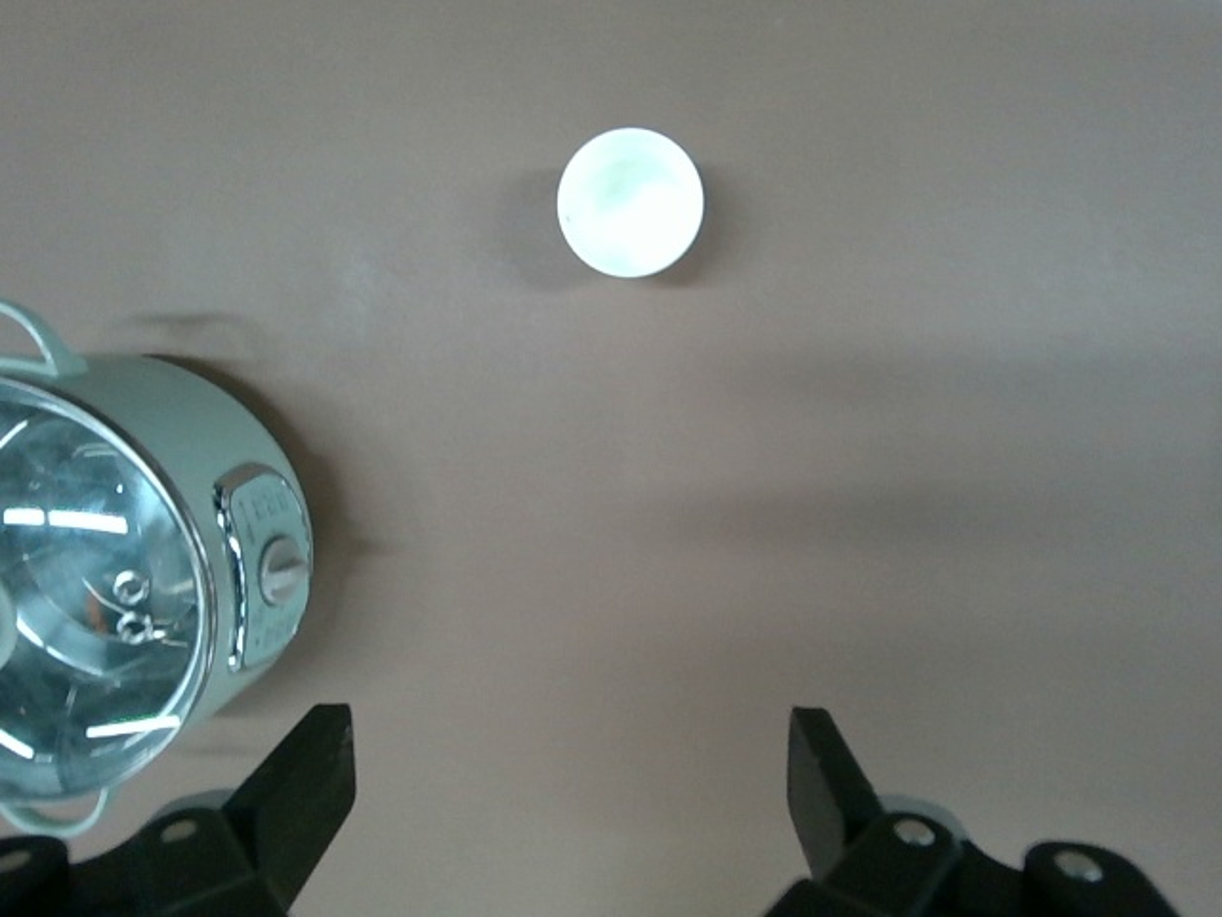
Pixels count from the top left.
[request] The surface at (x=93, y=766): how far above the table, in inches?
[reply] 4.7
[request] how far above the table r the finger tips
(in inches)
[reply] 13.6
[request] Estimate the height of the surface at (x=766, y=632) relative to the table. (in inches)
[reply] 0.0
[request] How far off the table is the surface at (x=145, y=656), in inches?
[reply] 2.6
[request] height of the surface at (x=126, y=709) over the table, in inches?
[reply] 3.3
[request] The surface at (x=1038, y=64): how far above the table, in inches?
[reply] 0.0
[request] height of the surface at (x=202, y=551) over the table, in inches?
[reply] 5.2
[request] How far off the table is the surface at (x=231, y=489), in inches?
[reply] 3.9
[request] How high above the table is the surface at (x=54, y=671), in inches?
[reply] 2.9
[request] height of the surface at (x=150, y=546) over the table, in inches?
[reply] 2.5
